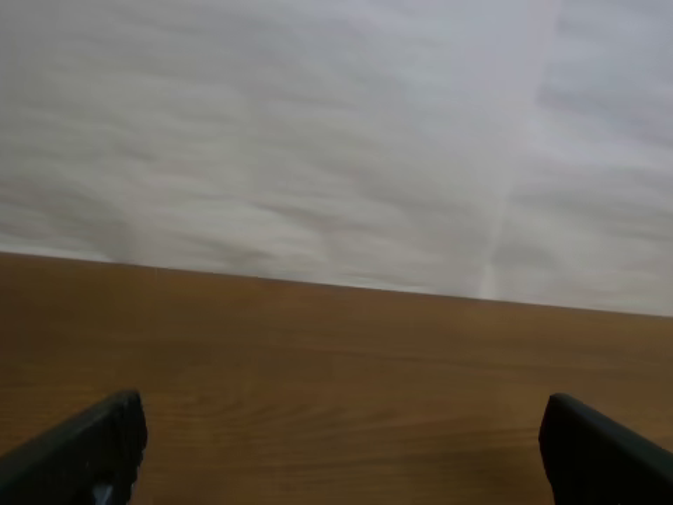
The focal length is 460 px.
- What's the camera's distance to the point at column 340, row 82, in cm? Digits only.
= 56.5
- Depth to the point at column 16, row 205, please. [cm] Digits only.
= 61.9
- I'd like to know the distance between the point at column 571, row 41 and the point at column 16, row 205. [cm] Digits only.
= 75.6
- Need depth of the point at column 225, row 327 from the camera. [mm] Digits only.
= 547
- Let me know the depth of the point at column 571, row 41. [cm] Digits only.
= 55.3
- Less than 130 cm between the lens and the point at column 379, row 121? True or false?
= True.
